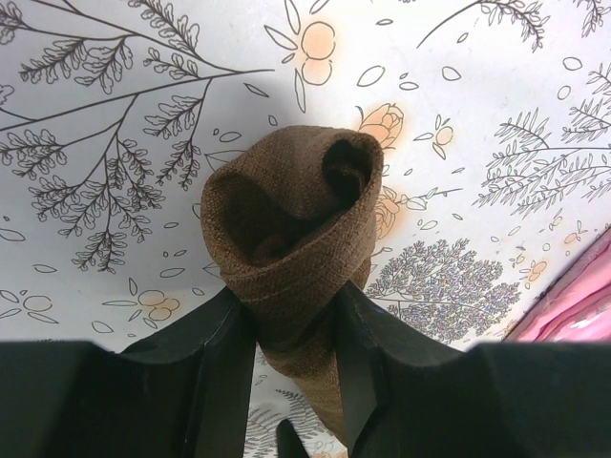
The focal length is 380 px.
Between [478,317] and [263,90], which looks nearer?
[263,90]

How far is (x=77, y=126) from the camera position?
9.9cm

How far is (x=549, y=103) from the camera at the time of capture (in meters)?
0.150

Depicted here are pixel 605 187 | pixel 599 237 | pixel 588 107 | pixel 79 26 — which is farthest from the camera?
pixel 599 237

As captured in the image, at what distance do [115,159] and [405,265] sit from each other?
0.439 feet

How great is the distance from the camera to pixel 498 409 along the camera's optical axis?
3.3cm

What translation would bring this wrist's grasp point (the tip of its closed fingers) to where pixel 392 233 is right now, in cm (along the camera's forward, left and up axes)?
(1.6, -4.3, 1.8)

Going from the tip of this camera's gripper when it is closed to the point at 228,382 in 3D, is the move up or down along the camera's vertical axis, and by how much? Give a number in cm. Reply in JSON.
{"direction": "down", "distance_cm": 1.8}

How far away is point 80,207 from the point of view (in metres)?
0.113

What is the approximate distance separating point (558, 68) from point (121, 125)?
0.511 feet

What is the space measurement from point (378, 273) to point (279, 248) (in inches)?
2.89

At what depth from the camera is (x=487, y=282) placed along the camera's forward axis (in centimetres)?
21.8

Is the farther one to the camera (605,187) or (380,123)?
(605,187)

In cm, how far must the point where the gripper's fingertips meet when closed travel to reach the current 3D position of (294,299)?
4.0

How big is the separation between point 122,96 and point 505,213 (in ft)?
0.570

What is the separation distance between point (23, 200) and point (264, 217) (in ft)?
0.229

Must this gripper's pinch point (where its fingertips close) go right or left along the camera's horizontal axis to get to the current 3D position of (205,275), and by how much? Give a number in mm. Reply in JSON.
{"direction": "left", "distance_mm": 34}

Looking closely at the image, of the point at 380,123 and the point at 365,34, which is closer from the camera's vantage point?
the point at 365,34

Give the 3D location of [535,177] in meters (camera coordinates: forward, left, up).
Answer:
(0.175, -0.112, 0.026)

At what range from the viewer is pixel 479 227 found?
7.23 inches

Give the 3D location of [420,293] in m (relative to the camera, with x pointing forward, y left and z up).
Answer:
(0.201, -0.066, -0.033)

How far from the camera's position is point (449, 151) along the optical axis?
148mm

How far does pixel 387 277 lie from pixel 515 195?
0.072 meters

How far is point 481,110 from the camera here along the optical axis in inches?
5.53

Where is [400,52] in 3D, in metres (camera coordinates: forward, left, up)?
(0.117, -0.032, 0.057)

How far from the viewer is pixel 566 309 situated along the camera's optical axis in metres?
0.252

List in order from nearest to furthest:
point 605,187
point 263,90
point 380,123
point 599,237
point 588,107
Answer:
1. point 263,90
2. point 380,123
3. point 588,107
4. point 605,187
5. point 599,237
